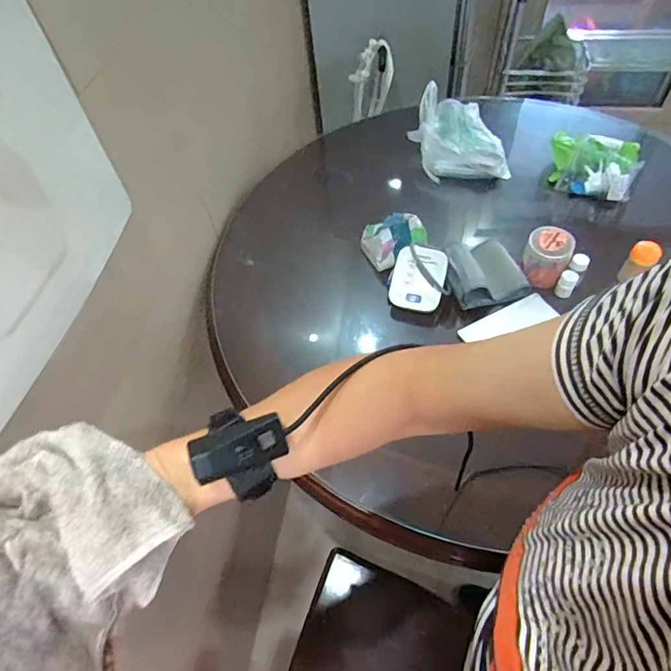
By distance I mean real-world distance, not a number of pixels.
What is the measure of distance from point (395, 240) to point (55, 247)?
68.0cm

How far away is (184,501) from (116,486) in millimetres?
51

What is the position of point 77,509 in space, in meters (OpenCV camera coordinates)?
(-0.177, 0.119, 0.321)

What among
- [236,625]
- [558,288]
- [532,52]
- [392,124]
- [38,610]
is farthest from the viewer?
[532,52]

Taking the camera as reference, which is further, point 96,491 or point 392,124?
point 392,124

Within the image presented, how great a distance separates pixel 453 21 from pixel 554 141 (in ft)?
2.692

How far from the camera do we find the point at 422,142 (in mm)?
1197

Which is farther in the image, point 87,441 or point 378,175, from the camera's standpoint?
point 378,175

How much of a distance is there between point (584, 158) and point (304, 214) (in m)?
0.749

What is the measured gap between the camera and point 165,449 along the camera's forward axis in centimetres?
37.6

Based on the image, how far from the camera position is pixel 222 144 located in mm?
1859

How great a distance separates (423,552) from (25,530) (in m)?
0.579

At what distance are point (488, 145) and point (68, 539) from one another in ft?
3.919

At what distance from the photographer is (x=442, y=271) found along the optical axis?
92.8 cm

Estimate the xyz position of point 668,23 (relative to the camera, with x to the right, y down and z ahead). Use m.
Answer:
(1.508, -1.419, 2.101)

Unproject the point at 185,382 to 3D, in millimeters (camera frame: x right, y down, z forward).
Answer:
(-303, 93, 944)

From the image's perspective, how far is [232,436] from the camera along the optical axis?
0.337 m

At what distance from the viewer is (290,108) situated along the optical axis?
1823 mm

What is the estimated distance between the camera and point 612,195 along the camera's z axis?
1.087 meters

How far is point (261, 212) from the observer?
1.405m

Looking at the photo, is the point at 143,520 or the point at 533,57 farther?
the point at 533,57

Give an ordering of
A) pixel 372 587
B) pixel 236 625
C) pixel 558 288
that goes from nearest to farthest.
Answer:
pixel 558 288 → pixel 372 587 → pixel 236 625

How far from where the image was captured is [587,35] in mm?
2126
